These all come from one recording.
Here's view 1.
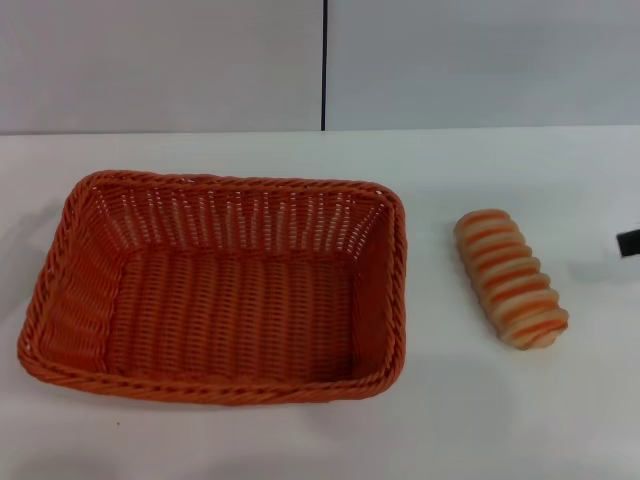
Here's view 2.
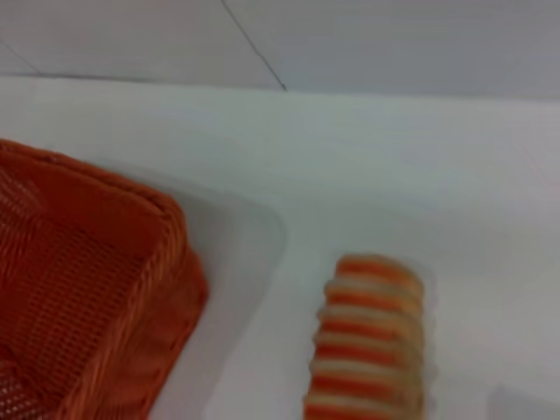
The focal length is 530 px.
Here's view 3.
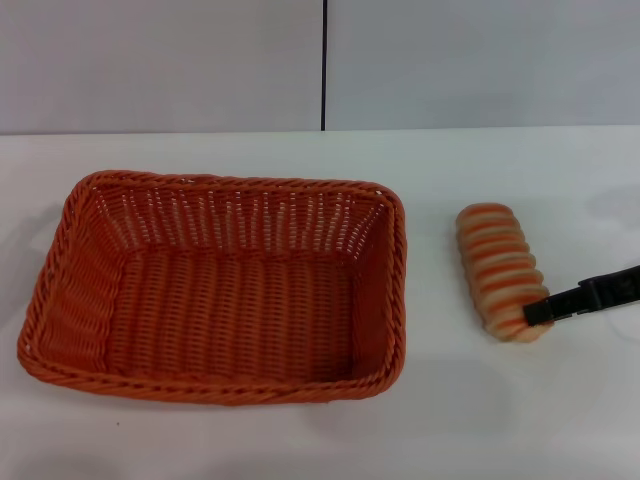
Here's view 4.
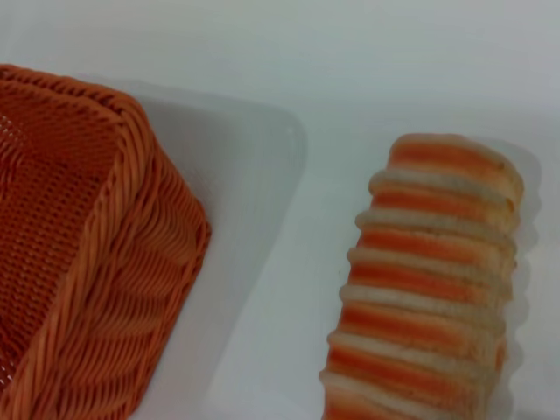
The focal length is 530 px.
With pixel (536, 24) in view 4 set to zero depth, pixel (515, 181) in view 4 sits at -1.4 inches.
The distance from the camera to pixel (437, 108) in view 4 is 10.1 inches.
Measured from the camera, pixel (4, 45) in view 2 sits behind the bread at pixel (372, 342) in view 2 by 14.1 inches.
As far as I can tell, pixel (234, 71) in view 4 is 13.7 inches from the camera.
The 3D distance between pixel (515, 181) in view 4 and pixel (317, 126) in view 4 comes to 4.7 inches.
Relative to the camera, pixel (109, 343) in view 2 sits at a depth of 11.7 inches.
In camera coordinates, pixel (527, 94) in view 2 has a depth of 14.0 inches.
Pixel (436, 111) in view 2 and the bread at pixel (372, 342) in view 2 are 7.4 inches apart.
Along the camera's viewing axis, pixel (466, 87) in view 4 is 9.9 inches out.
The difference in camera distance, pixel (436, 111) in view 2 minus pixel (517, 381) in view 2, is 4.2 inches.
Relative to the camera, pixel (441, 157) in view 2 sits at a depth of 14.5 inches.
